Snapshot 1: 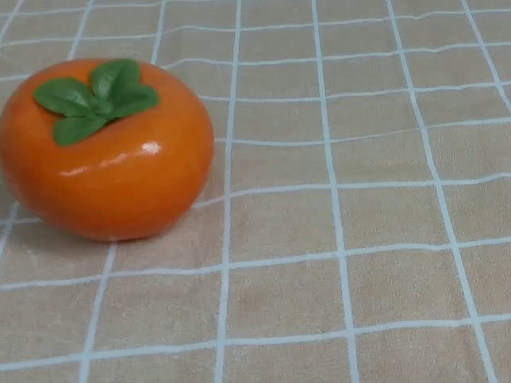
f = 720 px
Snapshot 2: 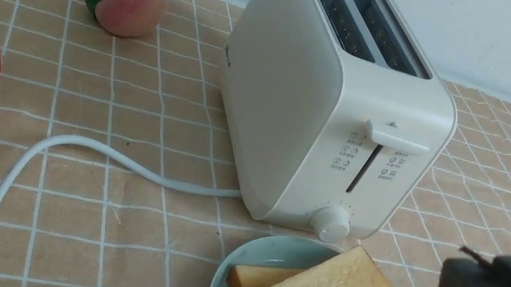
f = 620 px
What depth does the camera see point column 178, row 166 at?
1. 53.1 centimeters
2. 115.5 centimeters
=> 1
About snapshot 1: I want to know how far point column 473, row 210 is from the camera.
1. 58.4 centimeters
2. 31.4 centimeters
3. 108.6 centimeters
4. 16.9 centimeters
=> 2
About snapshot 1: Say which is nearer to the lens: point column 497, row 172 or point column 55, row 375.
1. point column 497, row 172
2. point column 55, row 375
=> 2
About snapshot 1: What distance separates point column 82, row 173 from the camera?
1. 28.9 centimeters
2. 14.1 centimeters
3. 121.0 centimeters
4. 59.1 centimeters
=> 1
